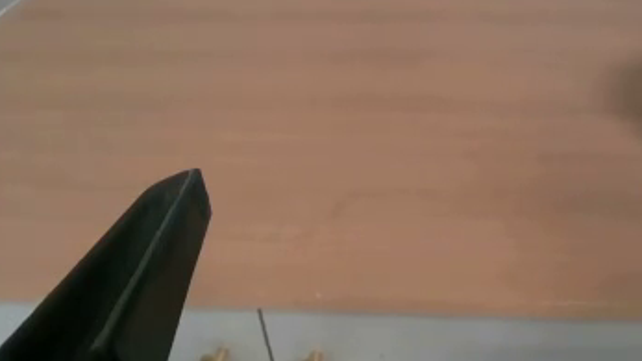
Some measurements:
Input: Report the depth value at the spot at (15,250). No need to be exact. Spell it out.
Output: five hundred twelve millimetres
Input: How far away does the spot at (124,158) sit from the point where this was shot? No need to be exact. Spell it out.
Output: five hundred ninety-nine millimetres
Input: From where this photo was taken, how far away is the spot at (563,150)? No need to be exact. Spell it out.
Output: five hundred fifty-six millimetres
Input: What's nearer the camera in this picture, the spot at (537,45) or the spot at (541,271)?
Output: the spot at (541,271)
Input: What's the length of the vector from the spot at (541,271) to the spot at (537,45)? No need to be exact. Spell it out.
Output: three hundred seventy-seven millimetres
